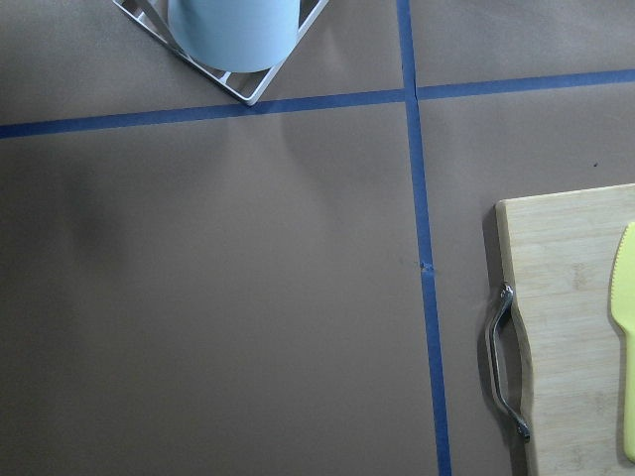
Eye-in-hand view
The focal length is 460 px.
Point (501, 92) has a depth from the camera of 36 cm.
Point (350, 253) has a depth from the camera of 35 cm.
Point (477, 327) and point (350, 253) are 11 cm apart.
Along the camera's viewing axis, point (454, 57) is 36 cm out.
